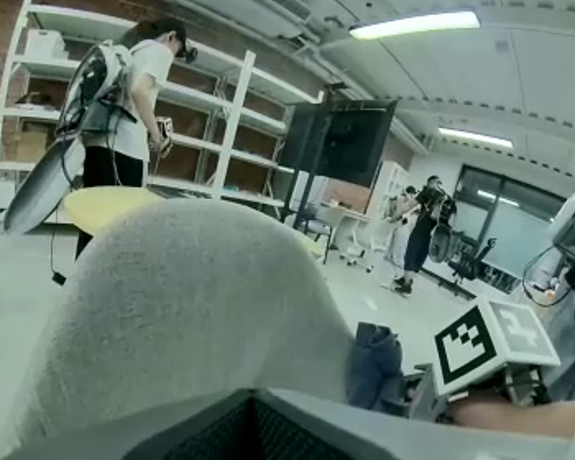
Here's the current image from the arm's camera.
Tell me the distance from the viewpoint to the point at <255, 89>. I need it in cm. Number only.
284.3
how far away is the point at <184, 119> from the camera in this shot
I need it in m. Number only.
2.513
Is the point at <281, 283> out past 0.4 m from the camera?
no
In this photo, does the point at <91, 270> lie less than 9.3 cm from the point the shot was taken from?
no
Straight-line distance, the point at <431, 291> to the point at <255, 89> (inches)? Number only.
148.6
